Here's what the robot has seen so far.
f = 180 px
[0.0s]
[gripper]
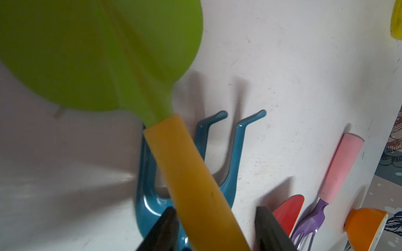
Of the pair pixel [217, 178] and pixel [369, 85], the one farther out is pixel [369, 85].
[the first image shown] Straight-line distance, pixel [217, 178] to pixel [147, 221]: 5.3 cm.
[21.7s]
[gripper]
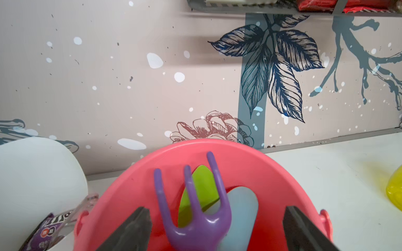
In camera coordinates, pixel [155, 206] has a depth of 23.9 cm.
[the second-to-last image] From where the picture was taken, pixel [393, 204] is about 47.5 cm away.
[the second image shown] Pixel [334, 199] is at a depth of 36.6 cm.
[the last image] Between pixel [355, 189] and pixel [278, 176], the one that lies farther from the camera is pixel [355, 189].
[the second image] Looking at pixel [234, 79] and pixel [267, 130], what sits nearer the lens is pixel [234, 79].
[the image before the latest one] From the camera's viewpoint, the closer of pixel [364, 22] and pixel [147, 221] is pixel [147, 221].
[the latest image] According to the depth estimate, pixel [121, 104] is 41.4 cm from the camera.
